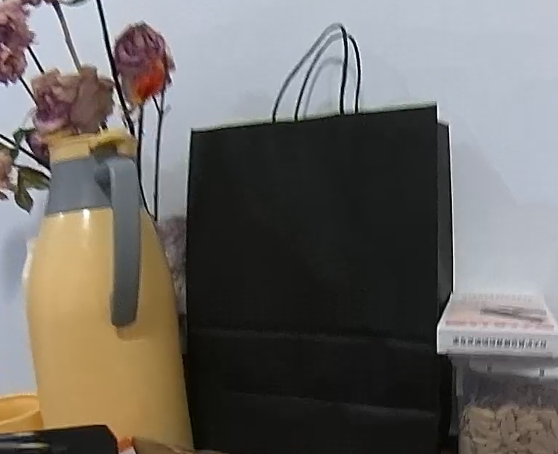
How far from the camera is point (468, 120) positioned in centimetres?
53.1

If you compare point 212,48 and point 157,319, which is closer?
point 157,319

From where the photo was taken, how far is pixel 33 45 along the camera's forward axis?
785 millimetres

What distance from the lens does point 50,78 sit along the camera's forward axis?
469 mm

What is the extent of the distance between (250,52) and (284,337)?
1.134 feet

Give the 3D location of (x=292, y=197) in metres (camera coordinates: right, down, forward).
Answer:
(0.012, -0.027, 0.496)

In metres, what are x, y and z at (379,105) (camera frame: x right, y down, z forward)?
(0.102, -0.134, 0.569)

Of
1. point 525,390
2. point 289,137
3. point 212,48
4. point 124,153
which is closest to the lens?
point 525,390

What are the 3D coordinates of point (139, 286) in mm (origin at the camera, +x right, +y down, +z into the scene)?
(-105, 40, 396)

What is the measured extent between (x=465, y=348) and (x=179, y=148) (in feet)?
1.426

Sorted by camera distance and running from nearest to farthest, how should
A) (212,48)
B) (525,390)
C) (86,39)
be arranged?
(525,390), (212,48), (86,39)

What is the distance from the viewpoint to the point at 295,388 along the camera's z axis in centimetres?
48.6

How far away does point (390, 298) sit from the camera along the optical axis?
0.447m

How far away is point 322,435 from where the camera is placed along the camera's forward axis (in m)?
0.471

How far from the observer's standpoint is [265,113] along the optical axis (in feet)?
2.034

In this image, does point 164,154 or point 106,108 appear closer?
point 106,108

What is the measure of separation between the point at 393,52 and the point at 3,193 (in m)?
0.440

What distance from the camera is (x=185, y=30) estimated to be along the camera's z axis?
2.190 ft

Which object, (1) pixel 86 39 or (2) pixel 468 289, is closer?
(2) pixel 468 289

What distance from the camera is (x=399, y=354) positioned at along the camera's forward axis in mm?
442

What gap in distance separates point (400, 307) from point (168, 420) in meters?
0.220

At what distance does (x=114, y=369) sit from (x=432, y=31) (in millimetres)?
454

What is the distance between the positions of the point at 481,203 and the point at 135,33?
0.376 meters
